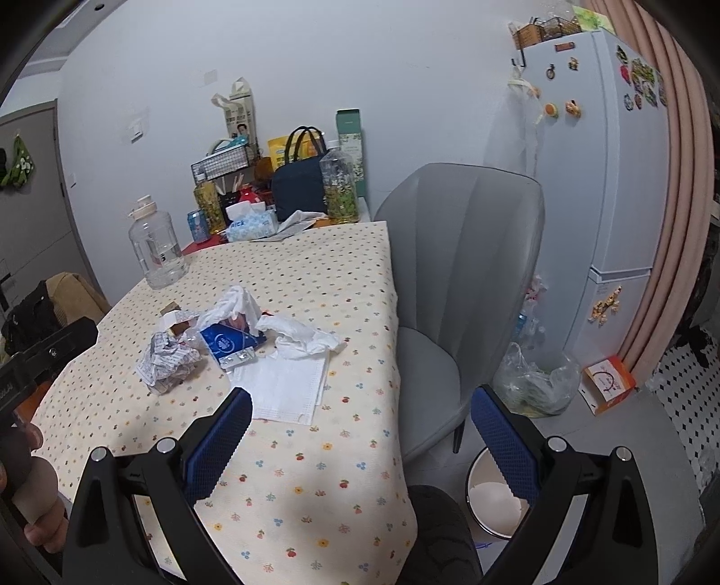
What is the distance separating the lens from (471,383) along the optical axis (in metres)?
0.544

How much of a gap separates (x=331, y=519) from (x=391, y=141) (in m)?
1.153

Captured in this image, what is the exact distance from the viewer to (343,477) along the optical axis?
0.193m

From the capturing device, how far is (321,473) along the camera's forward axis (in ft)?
0.648

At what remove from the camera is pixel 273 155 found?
0.841 meters

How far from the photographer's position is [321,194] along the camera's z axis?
748 millimetres

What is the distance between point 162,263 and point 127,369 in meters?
0.318

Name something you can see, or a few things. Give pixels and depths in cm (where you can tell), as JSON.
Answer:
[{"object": "mask", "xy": [288, 392], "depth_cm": 26.7}, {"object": "white bin", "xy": [493, 500], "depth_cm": 54.0}, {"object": "fridge", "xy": [603, 189]}, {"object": "grey chair", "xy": [459, 288], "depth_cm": 62.0}]

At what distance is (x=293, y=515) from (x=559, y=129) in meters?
1.213

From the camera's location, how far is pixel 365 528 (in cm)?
15.6

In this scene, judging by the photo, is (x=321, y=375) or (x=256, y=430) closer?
(x=256, y=430)

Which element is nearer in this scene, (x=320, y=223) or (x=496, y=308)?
(x=496, y=308)

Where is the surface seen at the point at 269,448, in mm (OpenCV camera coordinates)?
(-82, 127, 219)

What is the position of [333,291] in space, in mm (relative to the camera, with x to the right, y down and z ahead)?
(-41, -26, 431)

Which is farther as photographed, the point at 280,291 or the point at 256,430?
the point at 280,291

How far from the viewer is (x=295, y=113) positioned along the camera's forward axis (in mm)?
878

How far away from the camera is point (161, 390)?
0.888ft

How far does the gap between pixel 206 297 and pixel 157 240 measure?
9.20 inches
